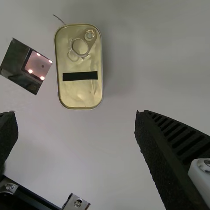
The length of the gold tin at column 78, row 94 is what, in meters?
0.099
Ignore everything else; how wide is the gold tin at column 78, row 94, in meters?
0.053
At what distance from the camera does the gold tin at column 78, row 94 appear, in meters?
0.204
